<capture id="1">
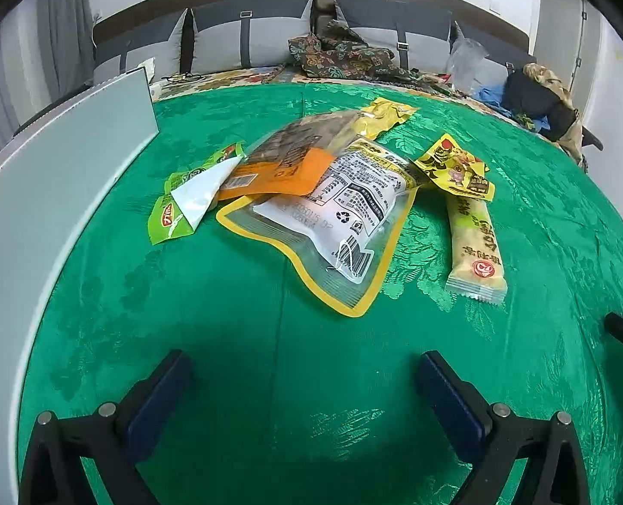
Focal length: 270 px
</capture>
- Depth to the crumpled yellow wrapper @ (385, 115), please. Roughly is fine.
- About 27 cm from the camera.
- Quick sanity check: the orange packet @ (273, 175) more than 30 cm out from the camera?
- no
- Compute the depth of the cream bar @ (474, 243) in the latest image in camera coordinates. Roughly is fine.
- The cream bar @ (474, 243) in the latest image sits about 14 cm away.
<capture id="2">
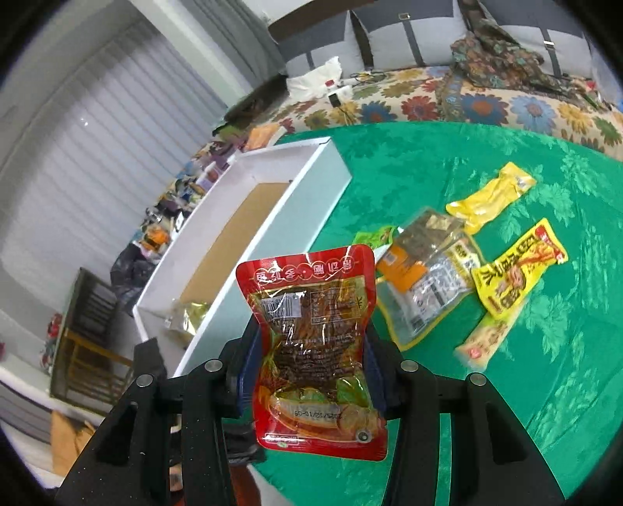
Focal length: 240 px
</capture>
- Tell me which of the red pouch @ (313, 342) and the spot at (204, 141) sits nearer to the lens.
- Going with the red pouch @ (313, 342).
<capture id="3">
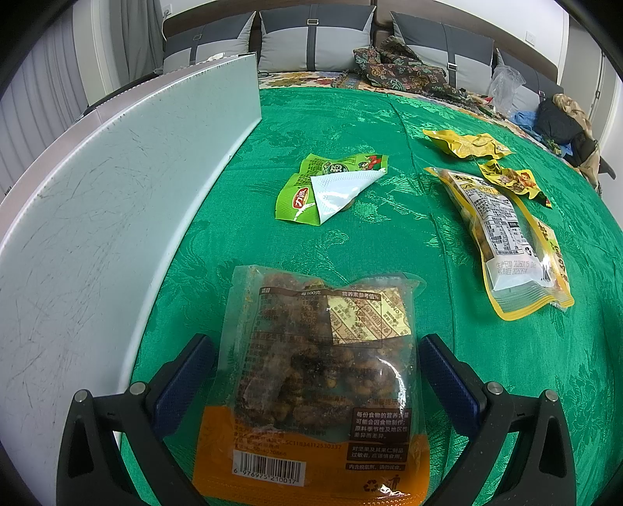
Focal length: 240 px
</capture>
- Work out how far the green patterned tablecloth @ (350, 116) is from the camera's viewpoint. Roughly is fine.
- Roughly 28 cm.
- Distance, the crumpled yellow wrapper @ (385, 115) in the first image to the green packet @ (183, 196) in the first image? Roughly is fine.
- Estimated: 24 cm.
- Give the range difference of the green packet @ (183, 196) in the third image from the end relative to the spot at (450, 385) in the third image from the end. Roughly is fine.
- Close to 8 cm.
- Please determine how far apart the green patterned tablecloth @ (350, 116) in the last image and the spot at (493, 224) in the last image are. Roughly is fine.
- Close to 24 cm.
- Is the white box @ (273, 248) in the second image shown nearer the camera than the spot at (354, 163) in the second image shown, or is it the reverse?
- The white box @ (273, 248) in the second image shown is closer to the camera.
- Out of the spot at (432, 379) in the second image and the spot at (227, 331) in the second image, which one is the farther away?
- That would be the spot at (227, 331) in the second image.
